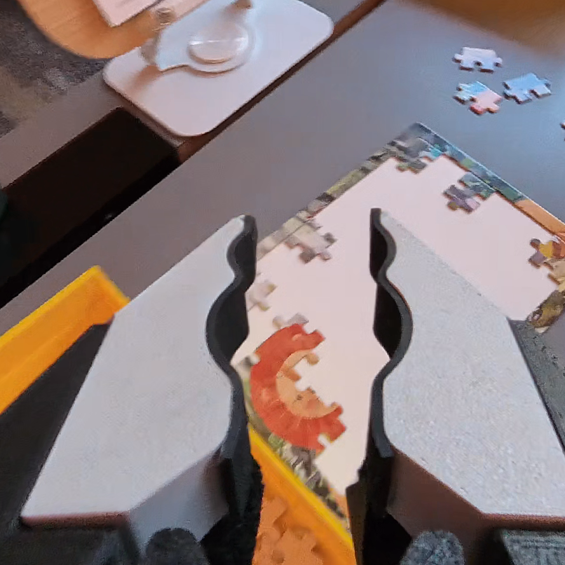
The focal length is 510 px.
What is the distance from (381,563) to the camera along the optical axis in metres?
0.32

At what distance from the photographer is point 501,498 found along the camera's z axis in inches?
2.52

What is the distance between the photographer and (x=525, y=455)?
2.70 inches

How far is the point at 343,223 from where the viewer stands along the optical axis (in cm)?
44.9

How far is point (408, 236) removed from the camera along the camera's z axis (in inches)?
4.64

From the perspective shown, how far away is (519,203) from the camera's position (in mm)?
432

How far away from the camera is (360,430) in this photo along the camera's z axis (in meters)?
0.37
